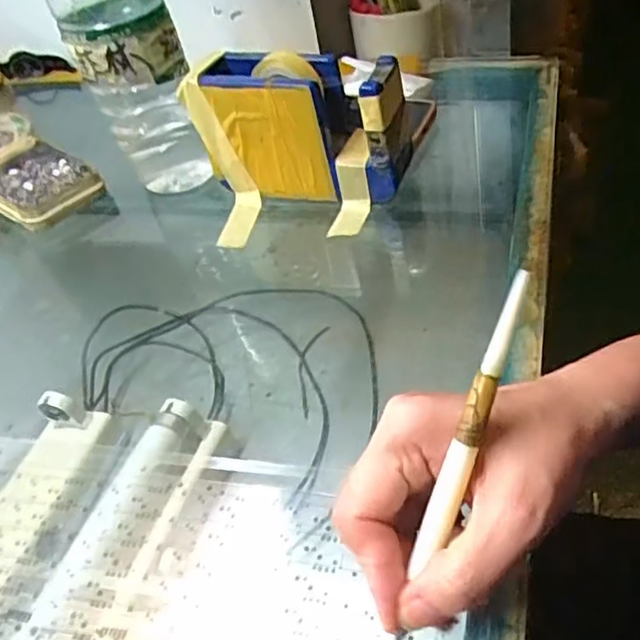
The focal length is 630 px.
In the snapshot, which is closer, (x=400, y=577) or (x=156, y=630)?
(x=400, y=577)

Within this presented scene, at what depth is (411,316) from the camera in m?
0.574

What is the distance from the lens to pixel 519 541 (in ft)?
0.623

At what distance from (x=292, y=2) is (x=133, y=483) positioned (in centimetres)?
44.7

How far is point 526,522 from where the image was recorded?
19.1cm

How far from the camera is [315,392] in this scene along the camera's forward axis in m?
0.546

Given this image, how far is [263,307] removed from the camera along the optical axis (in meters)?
0.639

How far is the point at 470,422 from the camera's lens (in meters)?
0.204

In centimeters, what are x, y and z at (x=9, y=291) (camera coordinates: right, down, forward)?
(-32.5, -2.6, 76.5)

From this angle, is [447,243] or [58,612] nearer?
[58,612]

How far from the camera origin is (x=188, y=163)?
1.637 feet

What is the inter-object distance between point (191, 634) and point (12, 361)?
516 millimetres

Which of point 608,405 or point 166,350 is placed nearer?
point 608,405

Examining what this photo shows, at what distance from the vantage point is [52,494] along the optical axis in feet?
1.036

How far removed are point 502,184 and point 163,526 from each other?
494 millimetres

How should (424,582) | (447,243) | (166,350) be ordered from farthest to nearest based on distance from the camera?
(447,243) → (166,350) → (424,582)

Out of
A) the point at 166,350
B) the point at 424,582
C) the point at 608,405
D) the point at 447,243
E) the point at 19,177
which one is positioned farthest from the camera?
the point at 447,243

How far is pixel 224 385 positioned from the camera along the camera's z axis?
0.588 meters

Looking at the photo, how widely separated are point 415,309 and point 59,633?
39.2 centimetres

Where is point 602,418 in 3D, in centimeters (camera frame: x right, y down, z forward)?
(10.8, 3.8, 22.0)

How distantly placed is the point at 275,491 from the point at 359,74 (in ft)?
1.221

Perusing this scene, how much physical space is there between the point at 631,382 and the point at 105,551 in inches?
9.16

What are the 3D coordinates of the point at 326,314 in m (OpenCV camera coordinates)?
(0.012, -0.003, 0.603)
